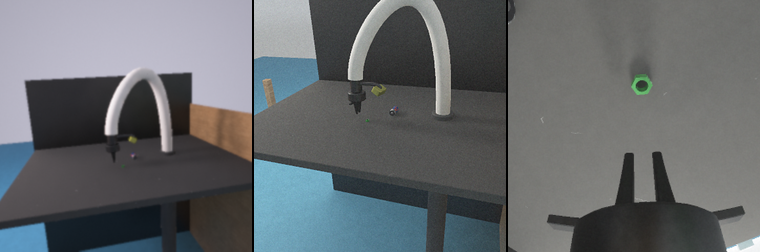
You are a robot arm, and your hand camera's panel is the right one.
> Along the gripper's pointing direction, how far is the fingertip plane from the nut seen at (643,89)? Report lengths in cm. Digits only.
2.7
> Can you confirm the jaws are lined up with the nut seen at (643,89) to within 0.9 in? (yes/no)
no
